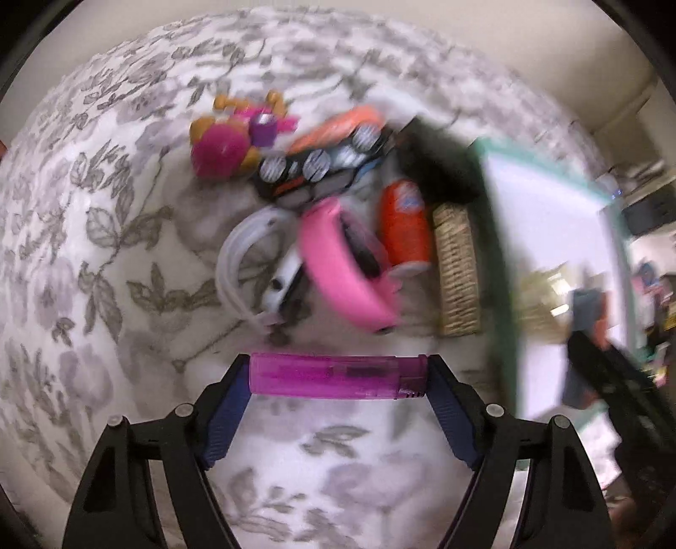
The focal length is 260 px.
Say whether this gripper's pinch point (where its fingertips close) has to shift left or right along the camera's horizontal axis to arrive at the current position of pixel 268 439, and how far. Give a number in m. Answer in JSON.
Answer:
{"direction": "left", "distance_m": 0.036}

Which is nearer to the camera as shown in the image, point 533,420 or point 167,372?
point 167,372

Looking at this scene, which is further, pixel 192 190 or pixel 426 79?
pixel 426 79

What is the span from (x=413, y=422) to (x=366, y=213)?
0.124 m

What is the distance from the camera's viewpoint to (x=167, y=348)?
0.118 m

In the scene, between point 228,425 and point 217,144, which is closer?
point 228,425

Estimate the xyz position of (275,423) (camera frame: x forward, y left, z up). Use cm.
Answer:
(12.0, 3.2, -6.9)

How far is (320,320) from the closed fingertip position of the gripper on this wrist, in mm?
21

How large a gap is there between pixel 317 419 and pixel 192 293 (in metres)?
0.094

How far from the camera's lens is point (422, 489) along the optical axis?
120 millimetres

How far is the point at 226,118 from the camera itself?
0.489ft

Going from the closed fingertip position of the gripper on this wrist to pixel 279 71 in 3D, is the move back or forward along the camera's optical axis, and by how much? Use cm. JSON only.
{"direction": "forward", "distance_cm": 3.3}

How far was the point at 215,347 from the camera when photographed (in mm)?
123

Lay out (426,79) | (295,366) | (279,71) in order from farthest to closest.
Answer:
1. (426,79)
2. (279,71)
3. (295,366)

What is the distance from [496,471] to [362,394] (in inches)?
2.66

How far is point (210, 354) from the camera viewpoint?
122 millimetres

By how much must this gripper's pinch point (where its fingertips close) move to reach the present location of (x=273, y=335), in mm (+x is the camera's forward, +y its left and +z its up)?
(-2, 32, 12)

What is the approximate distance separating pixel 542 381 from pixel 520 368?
0.214ft

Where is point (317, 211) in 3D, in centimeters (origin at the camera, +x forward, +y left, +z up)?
(10.5, 0.8, 3.3)

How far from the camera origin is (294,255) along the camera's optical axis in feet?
0.349

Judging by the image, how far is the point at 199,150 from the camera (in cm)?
11.0

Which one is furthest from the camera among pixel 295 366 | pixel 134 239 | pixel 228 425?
pixel 134 239

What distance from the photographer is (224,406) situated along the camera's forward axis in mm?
78

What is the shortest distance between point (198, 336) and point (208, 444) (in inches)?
2.88

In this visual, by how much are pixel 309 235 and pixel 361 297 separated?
3.2 centimetres

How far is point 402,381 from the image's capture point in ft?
0.343

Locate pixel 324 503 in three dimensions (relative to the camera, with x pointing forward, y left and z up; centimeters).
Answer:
(11.2, 0.7, -12.3)
